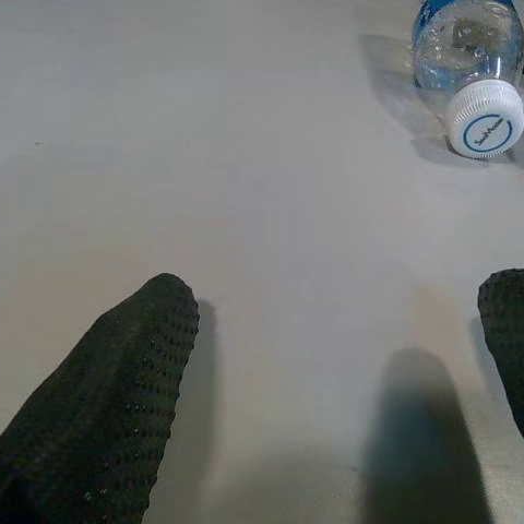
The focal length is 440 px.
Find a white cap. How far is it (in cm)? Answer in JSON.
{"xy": [485, 115], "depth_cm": 17.5}
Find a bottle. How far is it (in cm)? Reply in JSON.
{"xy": [467, 40], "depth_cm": 19.9}
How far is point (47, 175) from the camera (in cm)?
13.3
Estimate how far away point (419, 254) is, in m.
0.136
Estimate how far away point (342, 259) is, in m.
0.129
